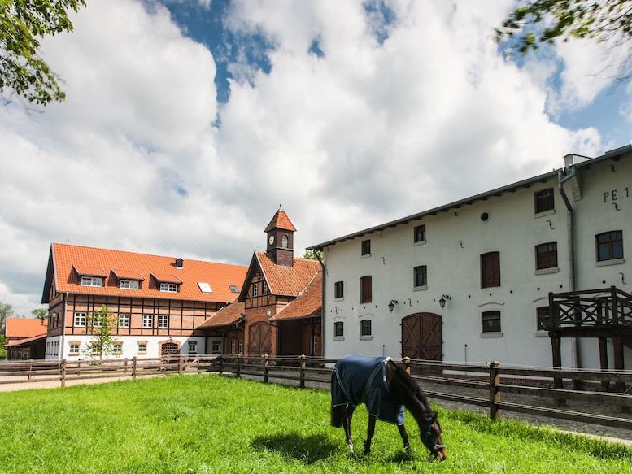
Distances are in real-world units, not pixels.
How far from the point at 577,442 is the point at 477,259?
1155 cm

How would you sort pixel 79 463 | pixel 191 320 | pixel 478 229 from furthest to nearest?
pixel 191 320 > pixel 478 229 > pixel 79 463

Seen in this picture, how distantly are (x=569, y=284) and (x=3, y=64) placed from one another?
48.7 ft

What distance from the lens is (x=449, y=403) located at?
12.4 meters

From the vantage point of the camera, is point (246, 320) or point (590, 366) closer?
point (590, 366)

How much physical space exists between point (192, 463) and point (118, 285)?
3613 cm

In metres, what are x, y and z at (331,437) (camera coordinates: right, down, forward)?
(0.24, 3.06, 7.52)

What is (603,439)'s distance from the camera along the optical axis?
24.0 ft

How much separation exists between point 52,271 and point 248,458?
133ft

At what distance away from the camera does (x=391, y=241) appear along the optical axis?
22.4m

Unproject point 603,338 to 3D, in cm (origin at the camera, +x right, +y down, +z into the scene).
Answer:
(751, 265, 1259)

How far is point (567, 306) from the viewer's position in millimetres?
13368

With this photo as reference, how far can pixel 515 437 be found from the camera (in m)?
7.46

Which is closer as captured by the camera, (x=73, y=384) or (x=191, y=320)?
(x=73, y=384)

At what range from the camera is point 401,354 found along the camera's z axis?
20589mm

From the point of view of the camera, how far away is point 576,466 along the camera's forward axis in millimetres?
5799

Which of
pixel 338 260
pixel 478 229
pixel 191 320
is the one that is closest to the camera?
pixel 478 229

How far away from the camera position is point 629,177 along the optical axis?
1391 centimetres

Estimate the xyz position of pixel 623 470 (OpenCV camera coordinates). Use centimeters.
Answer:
(357, 271, 560)

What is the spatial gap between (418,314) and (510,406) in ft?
39.1

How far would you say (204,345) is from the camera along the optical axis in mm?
41474

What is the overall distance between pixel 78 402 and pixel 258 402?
470 centimetres

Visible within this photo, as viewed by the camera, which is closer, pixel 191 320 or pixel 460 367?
pixel 460 367
